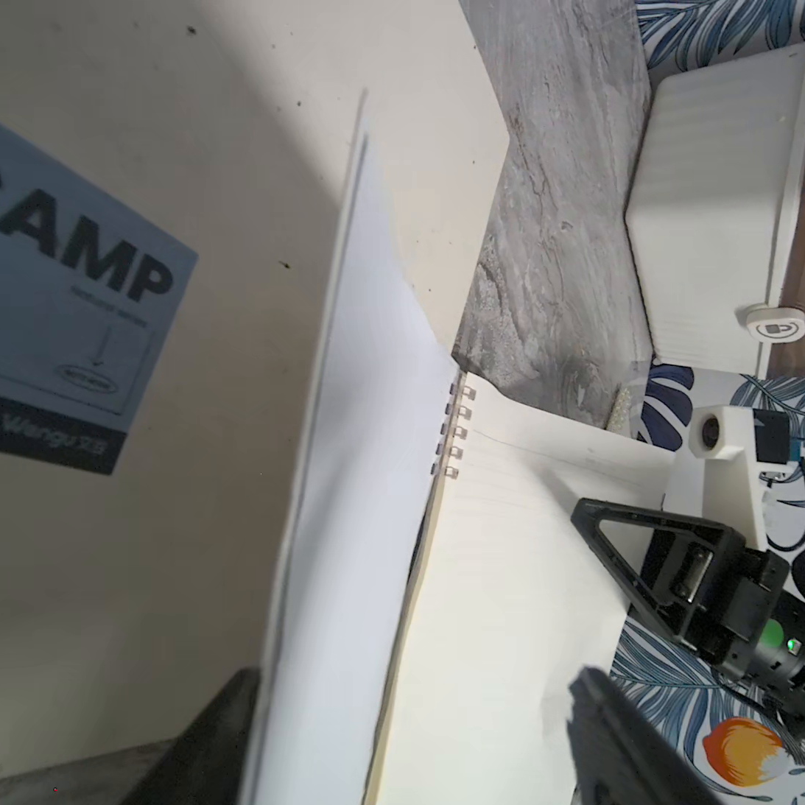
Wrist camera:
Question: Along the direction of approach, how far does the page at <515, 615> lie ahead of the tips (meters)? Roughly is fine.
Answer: 0.16 meters

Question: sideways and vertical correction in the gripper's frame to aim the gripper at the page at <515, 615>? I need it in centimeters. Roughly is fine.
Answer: Right 6 centimeters and down 16 centimeters

